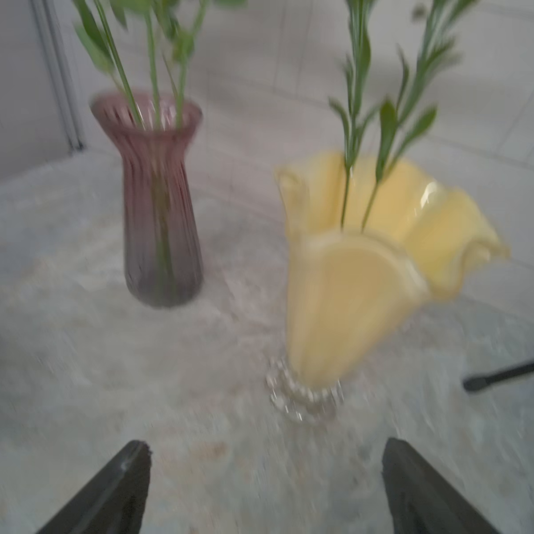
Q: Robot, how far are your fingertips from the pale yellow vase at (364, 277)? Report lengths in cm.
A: I estimate 10 centimetres.
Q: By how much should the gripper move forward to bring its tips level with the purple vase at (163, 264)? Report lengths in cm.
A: That'd be 29 centimetres.
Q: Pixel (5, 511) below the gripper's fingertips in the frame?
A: Yes.
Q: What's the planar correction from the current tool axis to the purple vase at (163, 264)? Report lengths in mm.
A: Go 137 millimetres left and 70 millimetres down.
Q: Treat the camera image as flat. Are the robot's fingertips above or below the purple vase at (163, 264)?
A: In the camera image, the robot's fingertips are below the purple vase at (163, 264).
